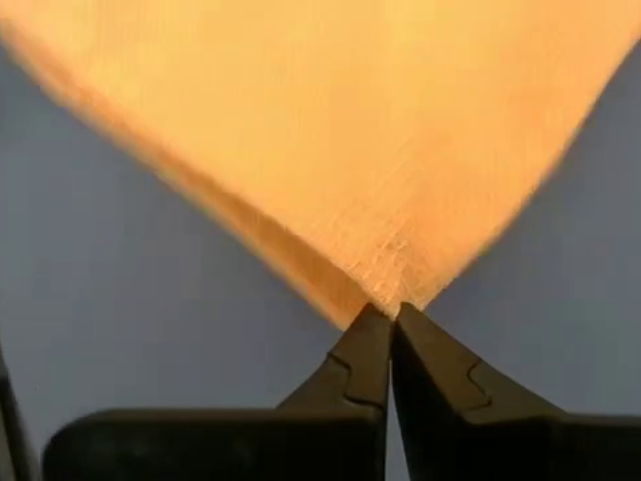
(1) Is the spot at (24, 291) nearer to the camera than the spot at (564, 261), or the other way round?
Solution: spot at (564, 261)
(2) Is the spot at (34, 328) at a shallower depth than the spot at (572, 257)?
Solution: No.
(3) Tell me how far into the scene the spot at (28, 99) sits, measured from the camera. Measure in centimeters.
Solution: 19.0
